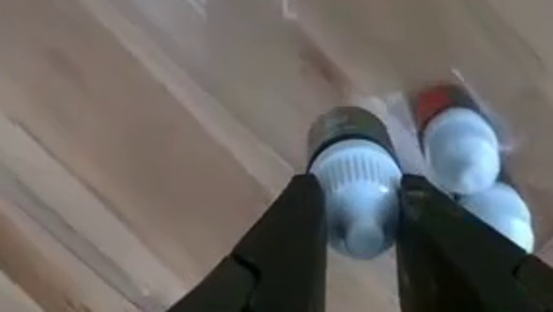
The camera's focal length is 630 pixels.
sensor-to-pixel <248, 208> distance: 203mm.
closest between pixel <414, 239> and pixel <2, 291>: Pixel <414, 239>.
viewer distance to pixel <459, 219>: 85mm.
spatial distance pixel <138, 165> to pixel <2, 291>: 70mm.
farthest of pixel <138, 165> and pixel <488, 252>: Pixel <138, 165>.
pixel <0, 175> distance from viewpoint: 211mm.
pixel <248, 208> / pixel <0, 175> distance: 82mm.
